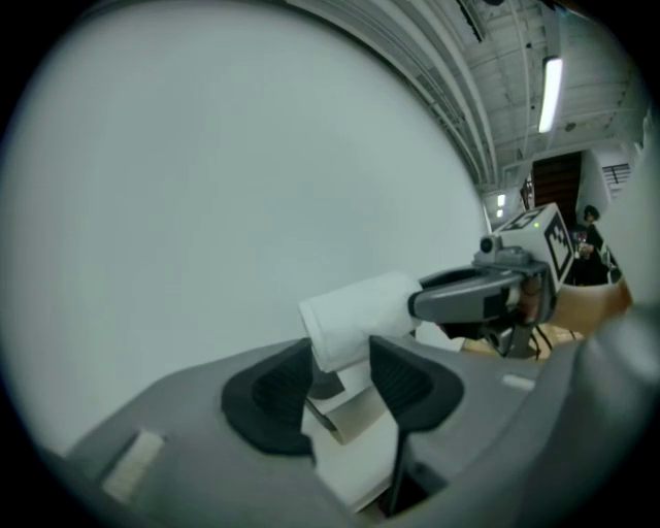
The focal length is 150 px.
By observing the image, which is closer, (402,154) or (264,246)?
(264,246)

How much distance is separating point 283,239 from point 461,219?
1021 millimetres

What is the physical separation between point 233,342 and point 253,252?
0.106 m

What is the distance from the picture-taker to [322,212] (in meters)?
0.225

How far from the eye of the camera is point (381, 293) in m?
0.125

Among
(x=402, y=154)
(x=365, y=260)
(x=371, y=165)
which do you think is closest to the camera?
(x=365, y=260)

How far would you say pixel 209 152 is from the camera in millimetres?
139

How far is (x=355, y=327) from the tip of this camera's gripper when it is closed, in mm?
11

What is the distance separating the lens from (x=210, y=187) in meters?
0.143

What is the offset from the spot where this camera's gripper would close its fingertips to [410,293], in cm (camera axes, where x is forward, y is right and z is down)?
(1.9, 6.2, -2.6)

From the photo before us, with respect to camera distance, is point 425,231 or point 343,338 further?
point 425,231

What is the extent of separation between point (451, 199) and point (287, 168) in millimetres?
851

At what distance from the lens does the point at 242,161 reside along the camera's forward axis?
164 mm

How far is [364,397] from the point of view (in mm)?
247

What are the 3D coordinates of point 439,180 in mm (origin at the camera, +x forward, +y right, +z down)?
(596, 504, -385)

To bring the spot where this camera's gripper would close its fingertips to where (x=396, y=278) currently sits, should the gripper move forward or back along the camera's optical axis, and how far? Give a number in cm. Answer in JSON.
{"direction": "forward", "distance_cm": 2.5}

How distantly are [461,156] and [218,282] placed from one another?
2.698 meters

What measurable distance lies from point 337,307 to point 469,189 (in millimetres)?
1989

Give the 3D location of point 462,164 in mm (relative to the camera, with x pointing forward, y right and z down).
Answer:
(1307, 1506, -1142)

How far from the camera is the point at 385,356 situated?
9.4 centimetres

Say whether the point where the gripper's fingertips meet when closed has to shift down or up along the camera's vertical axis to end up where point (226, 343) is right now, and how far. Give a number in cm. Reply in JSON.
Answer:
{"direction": "down", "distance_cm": 3.6}

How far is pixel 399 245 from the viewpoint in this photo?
1.091 feet

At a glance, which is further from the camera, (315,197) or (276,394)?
(315,197)

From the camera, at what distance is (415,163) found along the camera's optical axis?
45.8 cm

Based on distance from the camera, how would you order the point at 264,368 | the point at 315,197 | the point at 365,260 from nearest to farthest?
the point at 264,368
the point at 315,197
the point at 365,260

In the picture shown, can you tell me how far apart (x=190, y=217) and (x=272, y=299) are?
0.435ft

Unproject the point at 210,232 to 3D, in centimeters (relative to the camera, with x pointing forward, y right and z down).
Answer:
(14.3, -13.2, -3.3)
